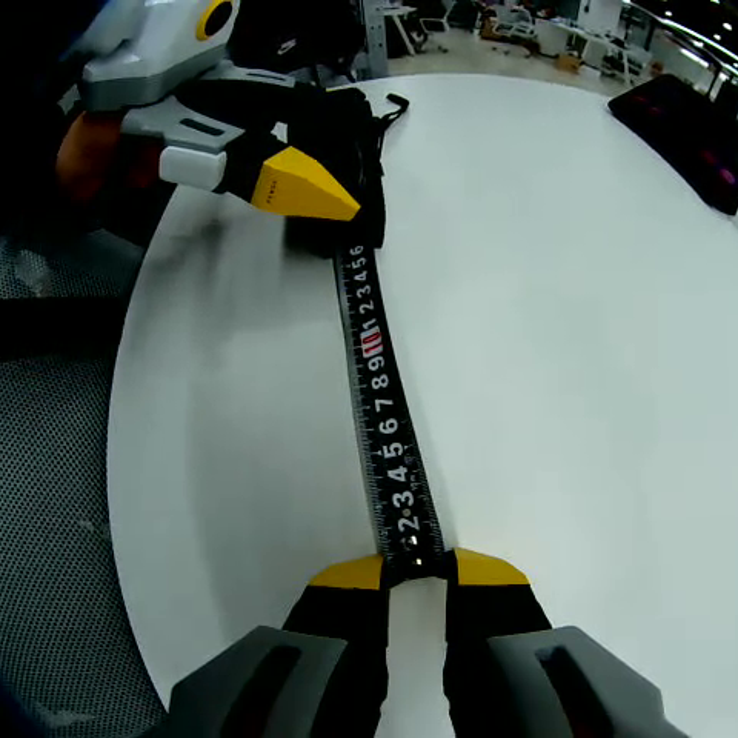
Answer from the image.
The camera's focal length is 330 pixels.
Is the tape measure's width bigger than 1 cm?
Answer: Yes.
